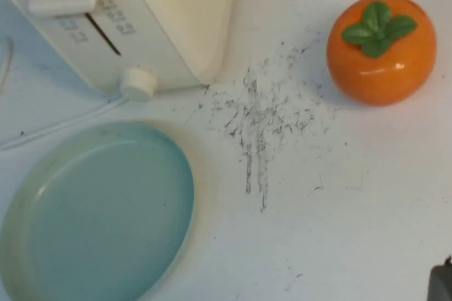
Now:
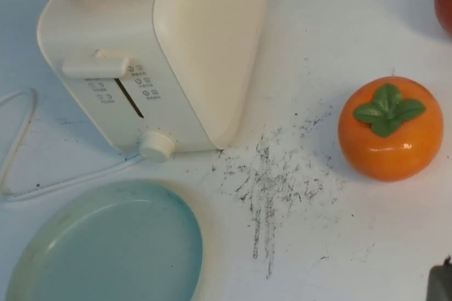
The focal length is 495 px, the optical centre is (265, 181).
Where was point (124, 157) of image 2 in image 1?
[107, 99]
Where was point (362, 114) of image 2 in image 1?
[351, 36]
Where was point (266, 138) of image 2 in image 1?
[252, 70]
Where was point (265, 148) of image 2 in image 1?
[252, 80]
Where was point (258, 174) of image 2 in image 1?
[246, 108]
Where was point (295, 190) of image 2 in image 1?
[285, 122]
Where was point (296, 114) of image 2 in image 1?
[283, 42]
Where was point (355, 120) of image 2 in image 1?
[344, 43]
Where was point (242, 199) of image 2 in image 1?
[232, 134]
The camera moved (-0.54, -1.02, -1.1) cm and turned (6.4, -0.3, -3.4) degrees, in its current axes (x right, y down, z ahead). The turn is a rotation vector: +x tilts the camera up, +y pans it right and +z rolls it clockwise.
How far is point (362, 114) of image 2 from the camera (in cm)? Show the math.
Match in image 1: (351, 36)
Lens distortion: small
With the camera's turn undone = (351, 36) rotated by (-6.4, 0.3, 3.4) degrees = (358, 99)
Disparity in y = 99 - 114 = -15 px
Pixels from centre = 99 - 181 = -82 px
Depth = (focal length × move down - pixels from centre × move ahead) / disparity = (495 × (-1.02) - (-82) × (-1.1)) / (-15) = (-504.9 - 90.2) / (-15) = -595.1 / (-15) = 39.7 cm
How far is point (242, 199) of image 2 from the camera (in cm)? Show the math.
Match in image 1: (232, 134)
Lens distortion: small
With the camera's turn undone = (232, 134) rotated by (-6.4, 0.3, 3.4) degrees = (236, 188)
Disparity in y = 188 - 199 = -11 px
Pixels from centre = 188 - 181 = 7 px
Depth = (focal length × move down - pixels from centre × move ahead) / disparity = (495 × (-1.02) - 7 × (-1.1)) / (-11) = (-504.9 - (-7.7)) / (-11) = -497.2 / (-11) = 45.2 cm
